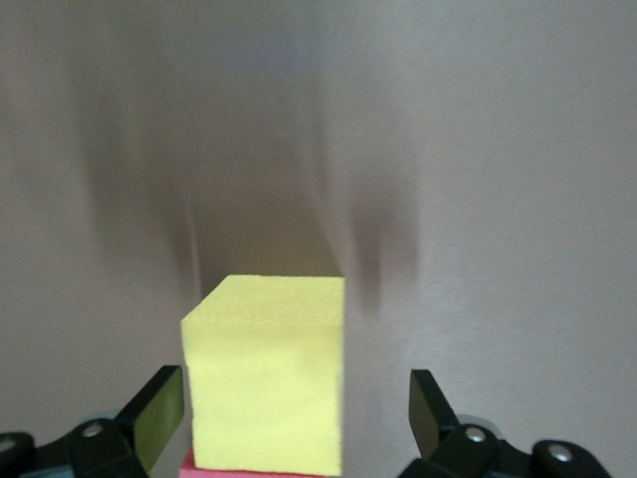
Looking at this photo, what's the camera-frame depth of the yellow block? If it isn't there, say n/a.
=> 138 mm
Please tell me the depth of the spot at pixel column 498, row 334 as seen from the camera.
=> 192 mm
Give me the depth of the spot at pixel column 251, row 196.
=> 187 mm
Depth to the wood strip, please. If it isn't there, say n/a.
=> n/a
